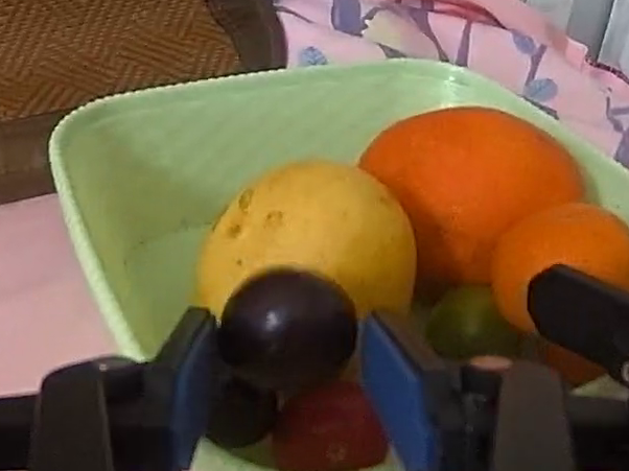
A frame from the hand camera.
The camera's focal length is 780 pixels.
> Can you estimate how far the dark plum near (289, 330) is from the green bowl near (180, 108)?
Roughly 14.5 cm.
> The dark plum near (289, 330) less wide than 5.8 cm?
yes
